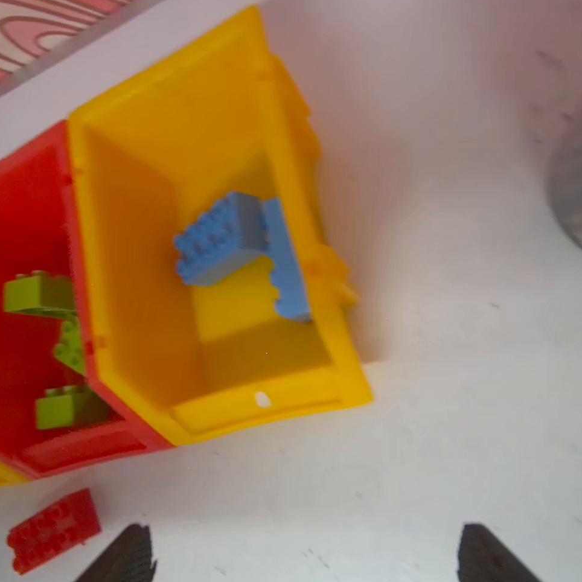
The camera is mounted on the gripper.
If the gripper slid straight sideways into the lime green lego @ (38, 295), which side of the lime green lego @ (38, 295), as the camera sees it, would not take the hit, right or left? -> Left
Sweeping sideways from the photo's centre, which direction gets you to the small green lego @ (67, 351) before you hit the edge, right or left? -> Left
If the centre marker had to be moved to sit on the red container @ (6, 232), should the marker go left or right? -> Left
